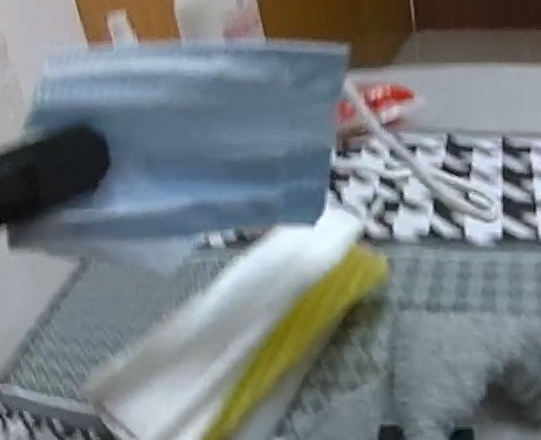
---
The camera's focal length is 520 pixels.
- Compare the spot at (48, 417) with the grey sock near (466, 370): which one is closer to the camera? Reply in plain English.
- the grey sock near (466, 370)
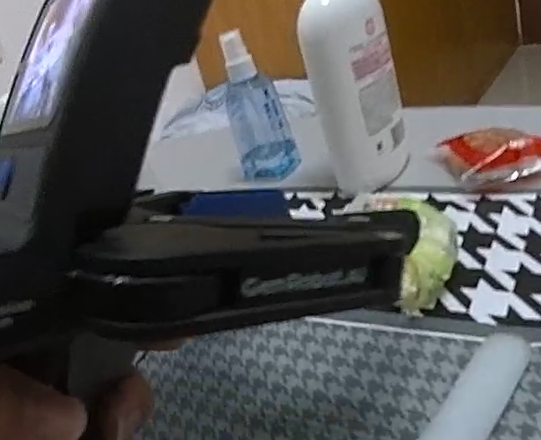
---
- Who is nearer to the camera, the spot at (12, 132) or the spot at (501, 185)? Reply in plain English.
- The spot at (12, 132) is nearer.
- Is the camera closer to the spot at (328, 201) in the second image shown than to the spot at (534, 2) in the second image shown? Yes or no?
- yes
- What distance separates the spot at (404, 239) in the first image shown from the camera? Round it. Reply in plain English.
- The depth is 24 cm.
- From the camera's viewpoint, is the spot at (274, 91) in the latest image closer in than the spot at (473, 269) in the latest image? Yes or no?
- no
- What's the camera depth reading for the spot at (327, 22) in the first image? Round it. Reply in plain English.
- Depth: 209 cm.
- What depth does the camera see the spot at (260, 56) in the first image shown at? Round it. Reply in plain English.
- Roughly 12 cm from the viewpoint.
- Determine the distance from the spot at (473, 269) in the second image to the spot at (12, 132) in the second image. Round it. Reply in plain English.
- Approximately 22 cm.
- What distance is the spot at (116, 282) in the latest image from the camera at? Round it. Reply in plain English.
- About 10 cm.
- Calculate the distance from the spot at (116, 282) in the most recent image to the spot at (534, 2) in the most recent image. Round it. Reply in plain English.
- Estimated: 390 cm.
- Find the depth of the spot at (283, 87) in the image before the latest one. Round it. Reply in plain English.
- About 12 cm from the camera.
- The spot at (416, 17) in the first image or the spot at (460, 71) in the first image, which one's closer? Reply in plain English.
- The nearer one is the spot at (460, 71) in the first image.
